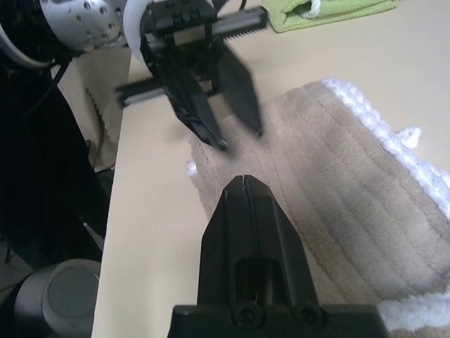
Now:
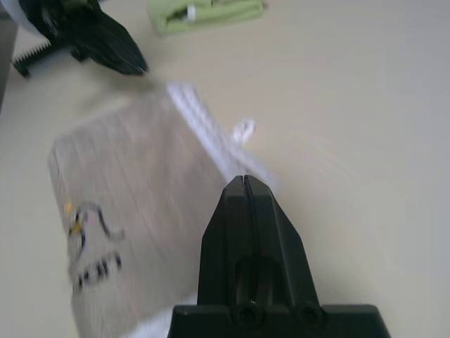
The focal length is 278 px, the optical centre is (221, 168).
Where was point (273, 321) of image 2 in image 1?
on the gripper
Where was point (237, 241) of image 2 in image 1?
on the gripper
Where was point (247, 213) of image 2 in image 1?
on the gripper
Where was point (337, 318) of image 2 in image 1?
on the gripper
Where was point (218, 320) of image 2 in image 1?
on the gripper
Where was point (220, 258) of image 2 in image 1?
on the gripper
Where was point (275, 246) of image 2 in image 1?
on the gripper
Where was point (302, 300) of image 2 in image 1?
on the gripper
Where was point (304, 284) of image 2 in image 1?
on the gripper
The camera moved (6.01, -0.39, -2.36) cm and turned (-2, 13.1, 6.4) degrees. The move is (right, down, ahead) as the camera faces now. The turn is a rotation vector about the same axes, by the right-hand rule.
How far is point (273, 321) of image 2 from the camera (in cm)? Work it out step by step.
In image 1: it moves with the camera, so can't triangulate
Depth by eye ≈ 6.2 cm
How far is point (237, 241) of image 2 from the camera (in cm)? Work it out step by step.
In image 1: it moves with the camera, so can't triangulate
Depth by eye ≈ 8.4 cm
